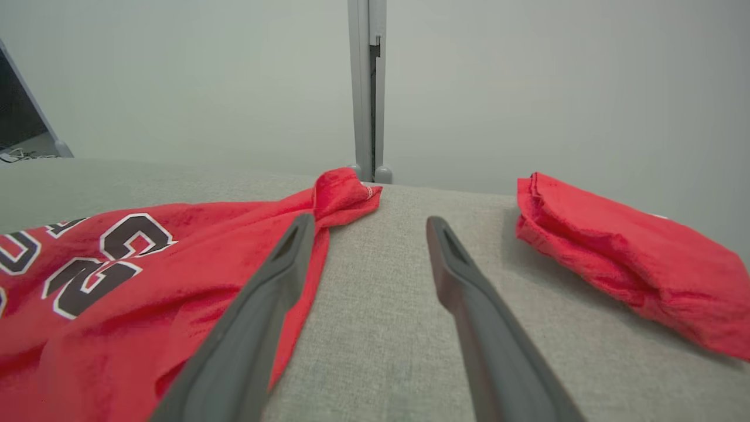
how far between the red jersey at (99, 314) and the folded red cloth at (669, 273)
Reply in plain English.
It comes to 13.3 inches.
